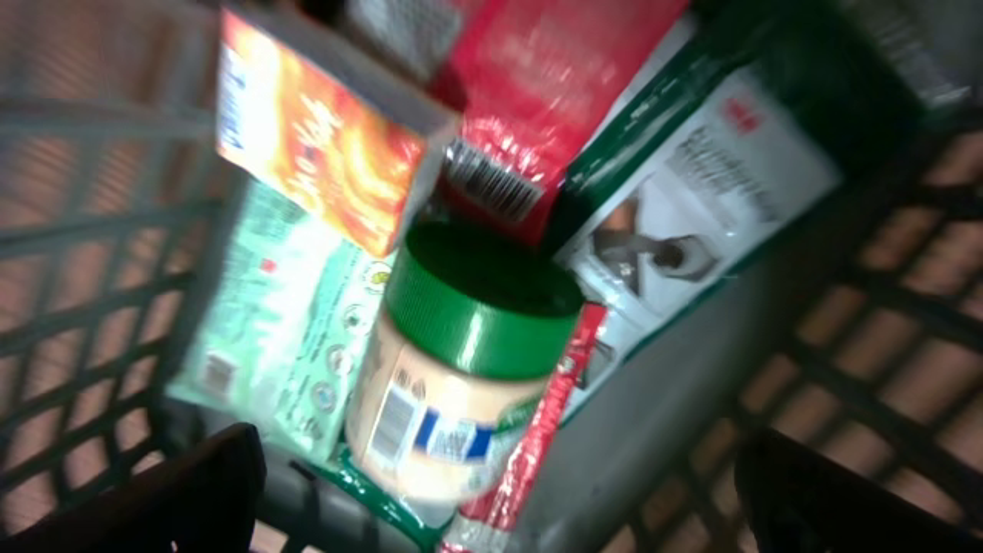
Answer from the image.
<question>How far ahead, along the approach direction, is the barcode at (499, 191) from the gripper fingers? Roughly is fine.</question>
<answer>11 cm.</answer>
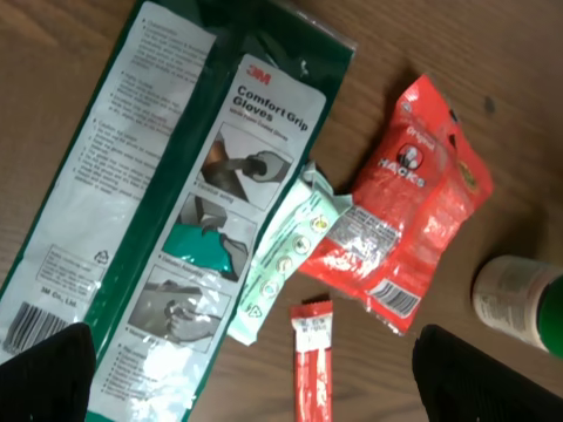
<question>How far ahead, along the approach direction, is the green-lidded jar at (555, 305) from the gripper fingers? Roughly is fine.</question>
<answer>14 cm.</answer>
